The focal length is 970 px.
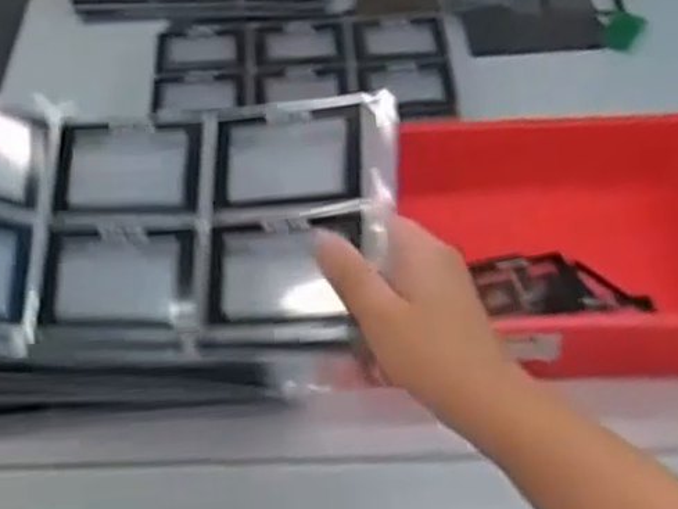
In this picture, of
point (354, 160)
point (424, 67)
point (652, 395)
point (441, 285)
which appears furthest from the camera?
point (424, 67)

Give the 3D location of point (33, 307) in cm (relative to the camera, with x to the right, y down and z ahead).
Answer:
(-16.7, 2.9, 52.3)

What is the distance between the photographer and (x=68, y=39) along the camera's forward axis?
3.261 feet

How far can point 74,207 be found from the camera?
54.6cm

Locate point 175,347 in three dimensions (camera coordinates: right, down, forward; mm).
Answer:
(-88, 50, 519)

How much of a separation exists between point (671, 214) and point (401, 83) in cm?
26.4

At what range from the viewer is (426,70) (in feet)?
2.964

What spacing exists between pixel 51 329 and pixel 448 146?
424 millimetres

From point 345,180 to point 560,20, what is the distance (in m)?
0.595

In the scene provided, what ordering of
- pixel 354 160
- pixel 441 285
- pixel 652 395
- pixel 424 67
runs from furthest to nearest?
pixel 424 67
pixel 652 395
pixel 354 160
pixel 441 285

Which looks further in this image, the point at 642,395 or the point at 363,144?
the point at 642,395

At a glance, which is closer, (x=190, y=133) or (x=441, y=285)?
(x=441, y=285)

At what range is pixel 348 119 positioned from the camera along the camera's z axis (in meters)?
0.547

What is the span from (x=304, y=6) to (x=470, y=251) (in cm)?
36.5

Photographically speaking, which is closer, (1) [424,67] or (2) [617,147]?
(2) [617,147]

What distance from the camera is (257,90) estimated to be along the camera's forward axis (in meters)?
0.888

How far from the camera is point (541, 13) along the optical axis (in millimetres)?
1059

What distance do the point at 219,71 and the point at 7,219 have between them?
16.15 inches

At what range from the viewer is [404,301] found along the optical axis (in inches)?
19.07

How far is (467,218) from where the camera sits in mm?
839

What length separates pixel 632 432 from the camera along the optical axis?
793mm

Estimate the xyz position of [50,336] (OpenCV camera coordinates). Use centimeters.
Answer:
(-15.7, 4.5, 52.3)

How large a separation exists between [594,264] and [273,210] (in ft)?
1.200
